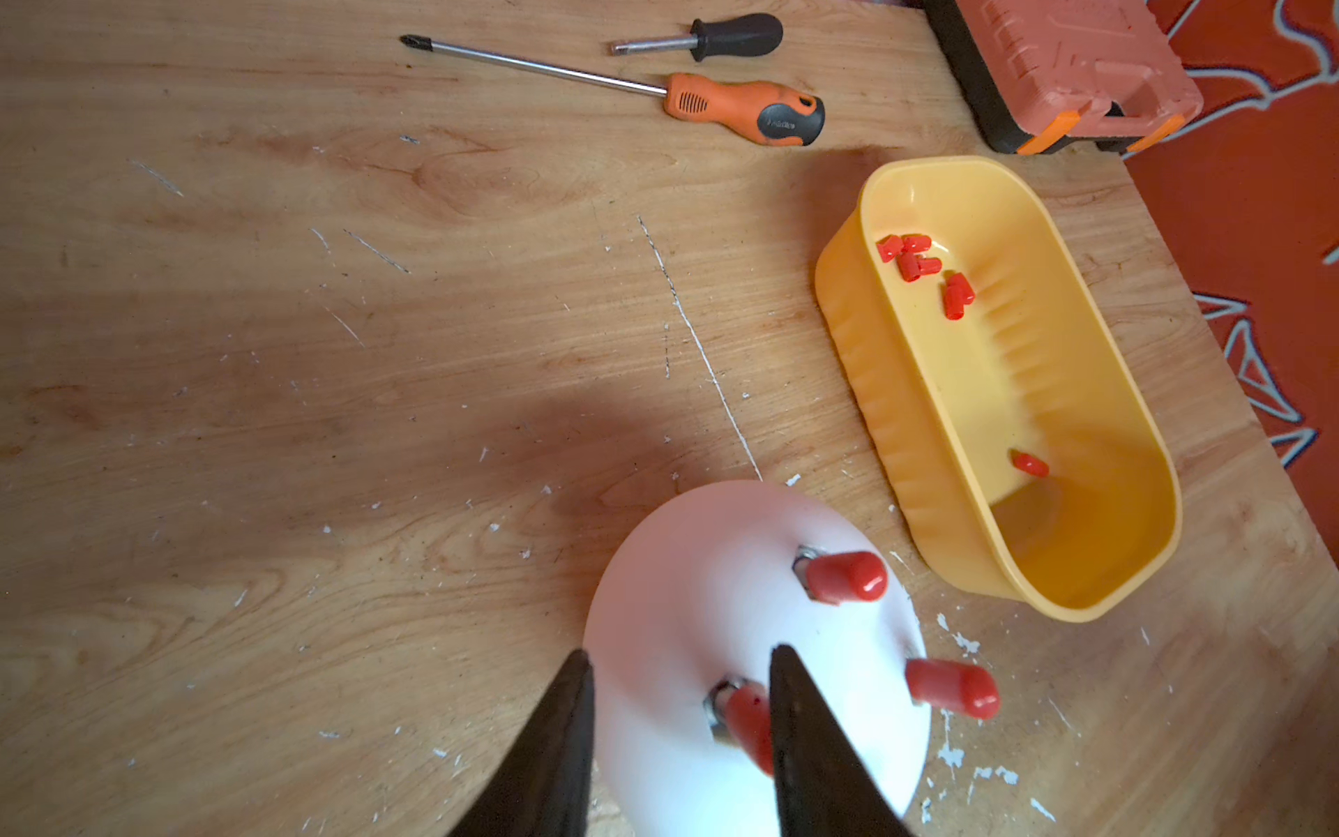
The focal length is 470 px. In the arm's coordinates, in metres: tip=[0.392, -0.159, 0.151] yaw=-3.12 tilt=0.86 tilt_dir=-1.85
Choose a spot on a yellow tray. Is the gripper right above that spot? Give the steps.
Yellow tray: pixel (1006, 379)
Spot straight below the gripper: (632, 647)
Gap right in the image ≈ 0.296 m
Gap up in the image ≈ 0.147 m
Image right, in the arm's axes = (cos(yaw), sin(yaw)) = (cos(-3.12), sin(-3.12)) = (-1.000, -0.022)
Image up, in the arm's axes = (-sin(yaw), cos(yaw)) = (0.022, -1.000)
Move = gap right × image right + gap up × image up = 0.296 × (-1.000, -0.022) + 0.147 × (0.022, -1.000) = (-0.293, -0.154) m
Target = tip + move = (0.392, -0.159) + (-0.293, -0.154) = (0.099, -0.313) m
Length of the move = √((-0.293)² + (-0.154)²) = 0.331 m
Lined up (within 0.02 m)? 0.331 ≥ 0.02, so no
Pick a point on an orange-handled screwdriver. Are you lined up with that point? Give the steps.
Orange-handled screwdriver: pixel (764, 111)
Spot straight below the gripper: (632, 647)
Gap right in the image ≈ 0.094 m
Gap up in the image ≈ 0.285 m
Image right, in the arm's axes = (cos(yaw), sin(yaw)) = (cos(-3.12), sin(-3.12)) = (-1.000, -0.022)
Image up, in the arm's axes = (-sin(yaw), cos(yaw)) = (0.022, -1.000)
Move = gap right × image right + gap up × image up = 0.094 × (-1.000, -0.022) + 0.285 × (0.022, -1.000) = (-0.088, -0.287) m
Target = tip + move = (0.392, -0.159) + (-0.088, -0.287) = (0.304, -0.446) m
Length of the move = √((-0.088)² + (-0.287)²) = 0.300 m
Lined up (within 0.02 m)? 0.300 ≥ 0.02, so no
